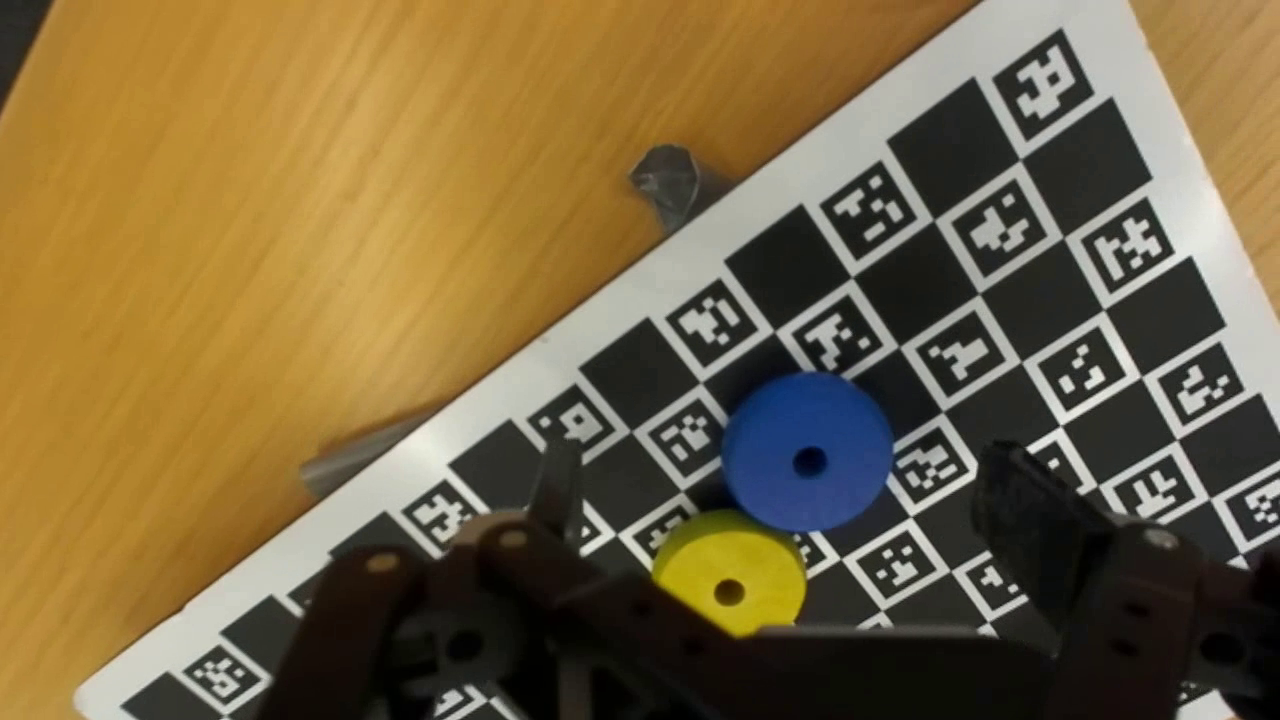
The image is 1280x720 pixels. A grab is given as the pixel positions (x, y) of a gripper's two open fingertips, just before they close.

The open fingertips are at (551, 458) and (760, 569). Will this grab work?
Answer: No

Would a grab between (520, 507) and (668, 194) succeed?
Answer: No

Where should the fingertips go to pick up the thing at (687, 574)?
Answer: [[720, 629], [836, 332]]

